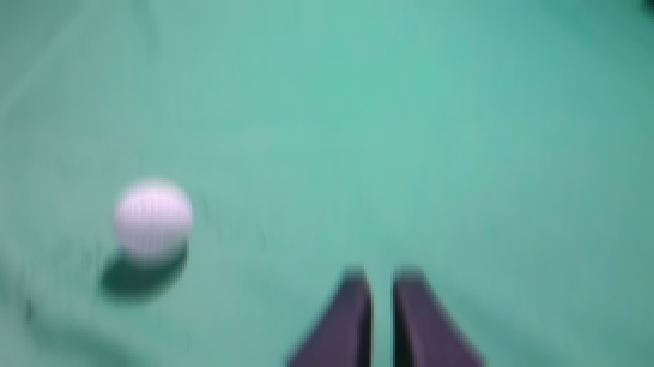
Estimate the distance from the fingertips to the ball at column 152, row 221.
20.8 centimetres
